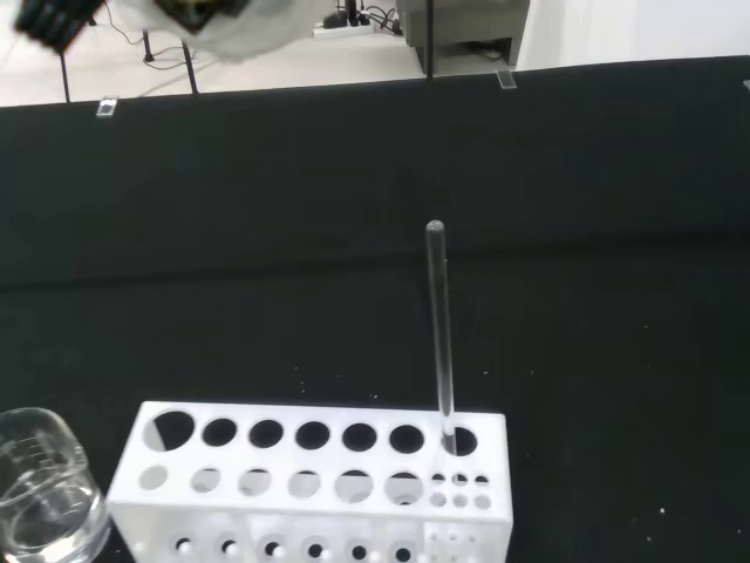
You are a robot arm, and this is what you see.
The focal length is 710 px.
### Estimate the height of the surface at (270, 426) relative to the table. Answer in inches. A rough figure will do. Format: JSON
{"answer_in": 3}

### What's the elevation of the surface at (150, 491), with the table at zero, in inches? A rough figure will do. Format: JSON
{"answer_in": 4}

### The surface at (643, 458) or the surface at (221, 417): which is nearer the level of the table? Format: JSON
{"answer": "surface at (643, 458)"}

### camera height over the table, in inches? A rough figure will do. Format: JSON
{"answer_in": 18}

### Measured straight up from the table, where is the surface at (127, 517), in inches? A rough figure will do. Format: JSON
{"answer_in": 3}

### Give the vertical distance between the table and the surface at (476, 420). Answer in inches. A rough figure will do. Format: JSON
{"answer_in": 4}

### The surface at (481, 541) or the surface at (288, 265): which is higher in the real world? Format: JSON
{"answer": "surface at (481, 541)"}

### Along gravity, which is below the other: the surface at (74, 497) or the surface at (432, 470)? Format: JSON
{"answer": "surface at (74, 497)"}

